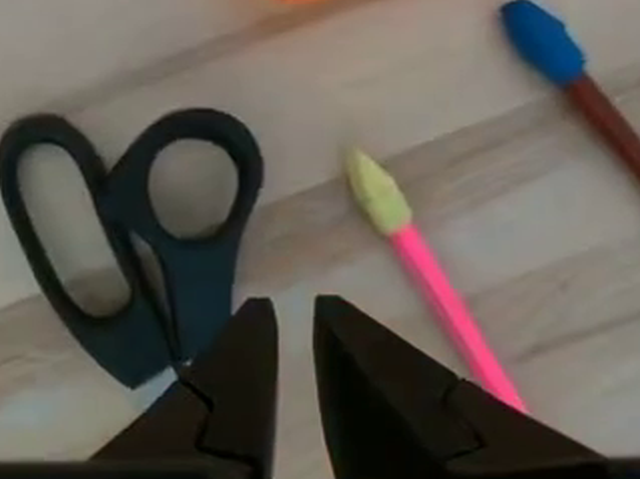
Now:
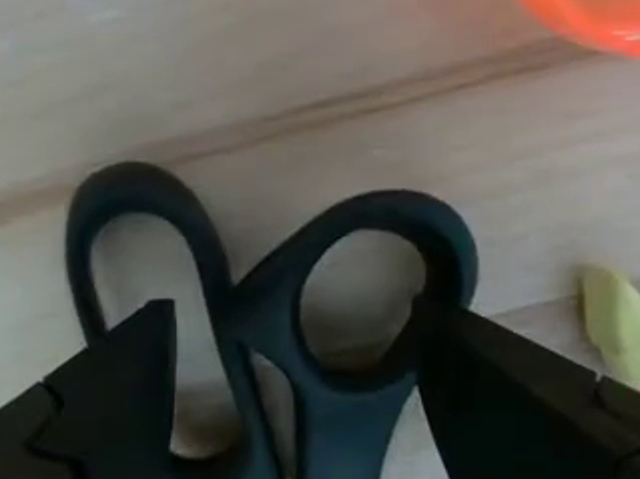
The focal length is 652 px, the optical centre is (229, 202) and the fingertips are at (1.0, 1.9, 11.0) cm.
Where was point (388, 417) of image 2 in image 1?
[229, 264]
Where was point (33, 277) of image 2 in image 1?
out of view
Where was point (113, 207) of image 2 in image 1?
[24, 142]
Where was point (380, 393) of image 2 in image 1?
[211, 242]
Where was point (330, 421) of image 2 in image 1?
[183, 268]
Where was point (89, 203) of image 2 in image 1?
[8, 143]
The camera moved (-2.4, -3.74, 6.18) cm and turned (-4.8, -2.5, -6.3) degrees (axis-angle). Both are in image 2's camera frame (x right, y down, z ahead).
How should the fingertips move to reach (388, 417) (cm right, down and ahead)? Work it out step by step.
Same point in image 1: (229, 264)
Lens distortion: small
With the camera's turn undone = (229, 264) rotated by (4.8, 2.5, 6.3) degrees = (254, 211)
Disparity in y = 211 - 417 = -206 px
Pixels from centre = 211 - 202 = 9 px
Depth = (focal length * move down - pixels from centre * move ahead) / disparity = (652 * (-3.74) - 9 * 6.18) / (-206) = (-2438.48 - 55.62) / (-206) = -2494.1 / (-206) = 12.1 cm
Right of the camera = (x - centre x) * depth / focal length = (388 - 229) * 12.1 / 652 = 3.0 cm
Down from the camera = (y - centre y) * depth / focal length = (417 - 202) * 12.1 / 652 = 4.0 cm
From the fingertips = (right, down, depth) - fingertips = (3.0, 4.0, 12.1) - (1.0, 1.9, 11.0) = (2.0, 2.1, 1.1) cm
Between the fingers? no
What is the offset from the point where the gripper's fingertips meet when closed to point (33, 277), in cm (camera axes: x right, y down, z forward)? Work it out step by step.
Same point in image 1: out of view, so can't triangulate
Depth by eye ≈ 12.7 cm
Right of the camera = (x - centre x) * depth / focal length = (33 - 229) * 12.7 / 652 = -3.8 cm
Down from the camera = (y - centre y) * depth / focal length = (277 - 202) * 12.7 / 652 = 1.5 cm
From the fingertips = (right, down, depth) - fingertips = (-3.8, 1.5, 12.7) - (1.0, 1.9, 11.0) = (-4.8, -0.4, 1.7) cm
Between the fingers? no
